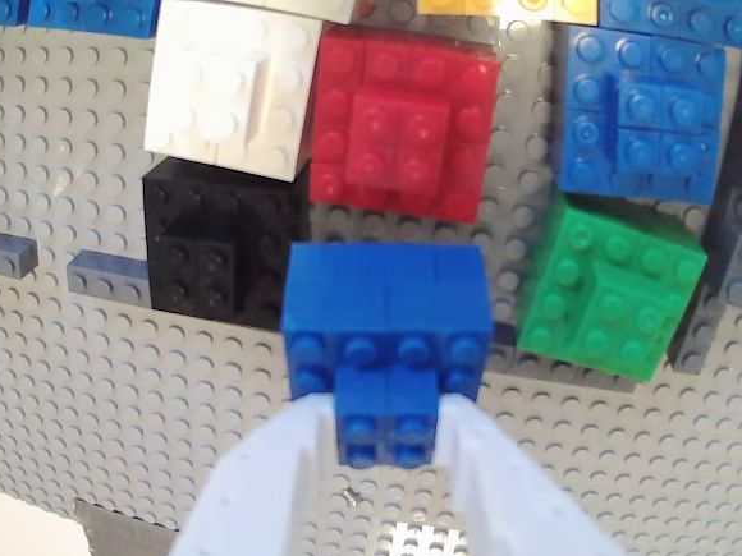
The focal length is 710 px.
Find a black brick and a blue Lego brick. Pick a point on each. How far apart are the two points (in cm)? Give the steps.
Black brick: pixel (211, 244), depth ≈ 13.3 cm
Blue Lego brick: pixel (386, 321), depth ≈ 11.4 cm
Gap in the image plane ≈ 3.6 cm
Depth gap = 13.3 − 11.4 = 1.9 cm
Straight-line distance = √(gap in the image plane² + depth gap²) = √(3.6² + 1.9²) = 4.1 cm
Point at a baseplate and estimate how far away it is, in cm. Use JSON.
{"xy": [78, 371], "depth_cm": 19.7}
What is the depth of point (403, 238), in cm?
16.0
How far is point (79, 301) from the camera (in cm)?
18.3
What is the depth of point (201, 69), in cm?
11.6
